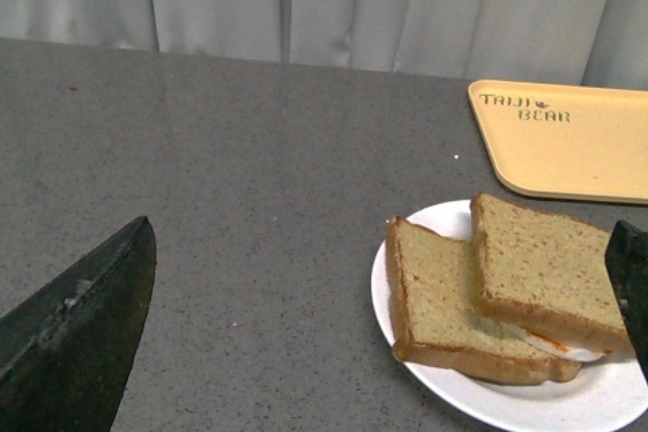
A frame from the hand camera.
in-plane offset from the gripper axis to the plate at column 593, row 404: right: 15.4 centimeters, down: 24.1 centimeters
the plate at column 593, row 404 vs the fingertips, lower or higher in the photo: lower
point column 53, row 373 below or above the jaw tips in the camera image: below
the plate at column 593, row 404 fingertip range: 31.2 centimeters
